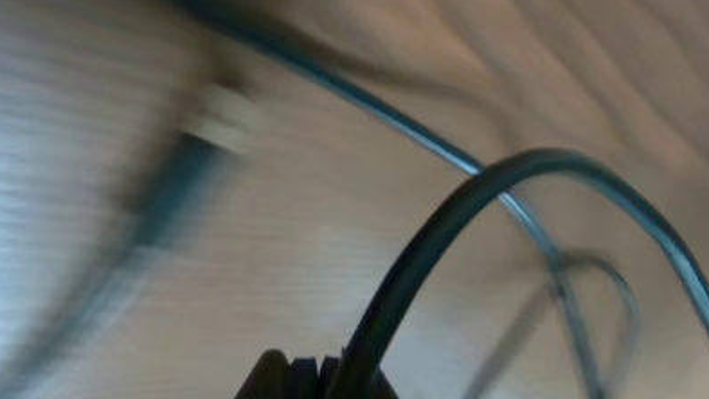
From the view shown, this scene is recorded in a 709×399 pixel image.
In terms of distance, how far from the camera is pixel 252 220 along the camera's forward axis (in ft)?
0.505

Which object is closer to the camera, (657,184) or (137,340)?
(137,340)

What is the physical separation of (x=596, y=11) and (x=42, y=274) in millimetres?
186

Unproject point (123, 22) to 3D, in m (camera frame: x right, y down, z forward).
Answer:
(-0.043, -0.033, 0.104)

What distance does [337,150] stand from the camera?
0.159m

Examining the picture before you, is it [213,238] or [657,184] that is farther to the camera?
[657,184]

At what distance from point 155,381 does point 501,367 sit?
23.2 centimetres

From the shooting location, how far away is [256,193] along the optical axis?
0.488ft

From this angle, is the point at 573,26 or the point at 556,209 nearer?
the point at 573,26

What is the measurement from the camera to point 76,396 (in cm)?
15.0

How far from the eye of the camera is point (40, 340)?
13.3cm

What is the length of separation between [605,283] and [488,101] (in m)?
0.236

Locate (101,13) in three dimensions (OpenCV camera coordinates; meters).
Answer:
(-0.046, -0.033, 0.101)

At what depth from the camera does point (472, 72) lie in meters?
0.177

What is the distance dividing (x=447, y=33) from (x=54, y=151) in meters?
0.104

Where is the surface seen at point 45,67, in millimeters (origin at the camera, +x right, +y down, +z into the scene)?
(-55, -24, 100)

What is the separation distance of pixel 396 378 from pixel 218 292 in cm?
12.9

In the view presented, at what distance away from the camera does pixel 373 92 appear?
155 millimetres

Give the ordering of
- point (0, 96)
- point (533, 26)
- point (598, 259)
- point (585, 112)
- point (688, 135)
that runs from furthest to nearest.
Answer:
point (598, 259)
point (688, 135)
point (585, 112)
point (533, 26)
point (0, 96)

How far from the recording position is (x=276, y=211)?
15.7 centimetres

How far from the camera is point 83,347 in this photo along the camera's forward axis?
0.466ft

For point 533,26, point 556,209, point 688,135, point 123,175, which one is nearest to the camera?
point 123,175

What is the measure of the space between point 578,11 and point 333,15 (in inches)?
3.93
